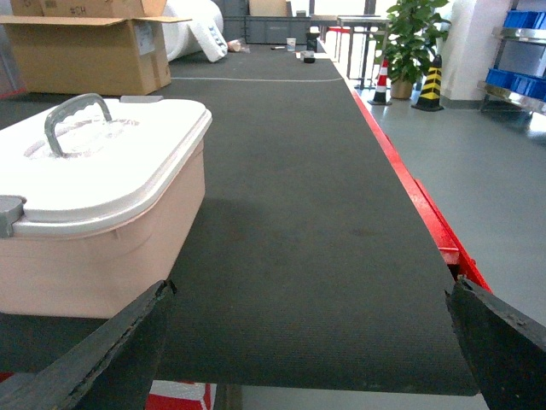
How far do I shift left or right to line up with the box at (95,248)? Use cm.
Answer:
16 left
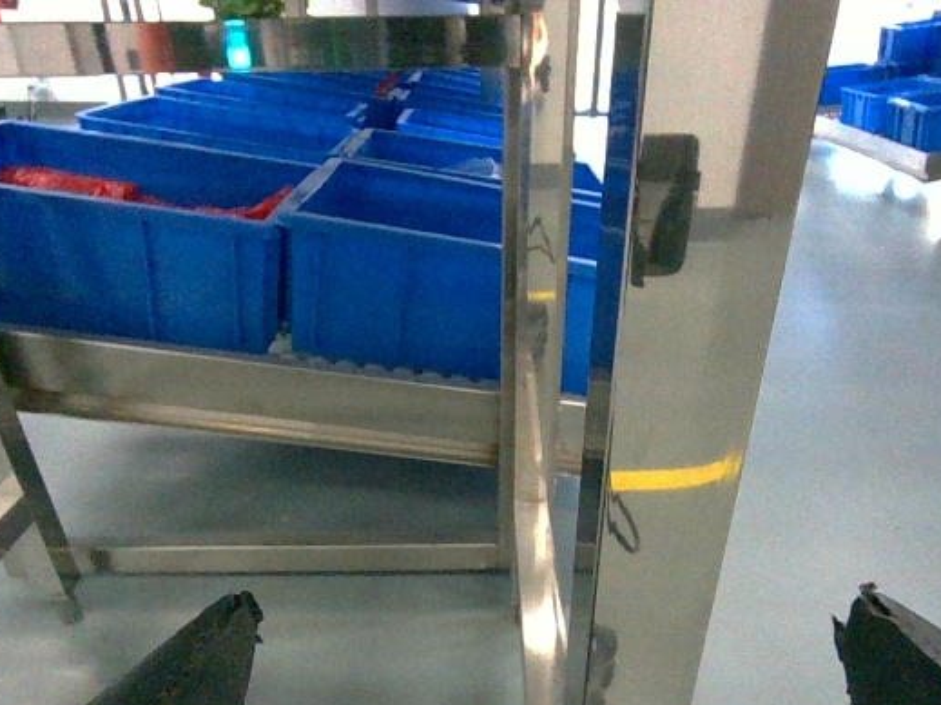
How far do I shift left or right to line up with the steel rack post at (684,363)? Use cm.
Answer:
4 right
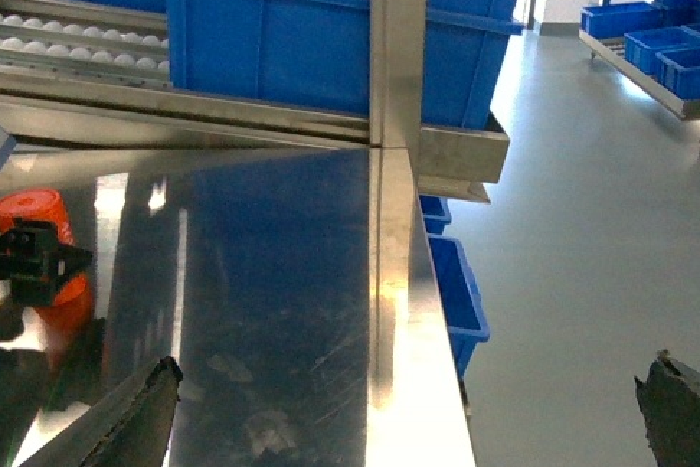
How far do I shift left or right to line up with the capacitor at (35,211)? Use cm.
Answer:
25 left
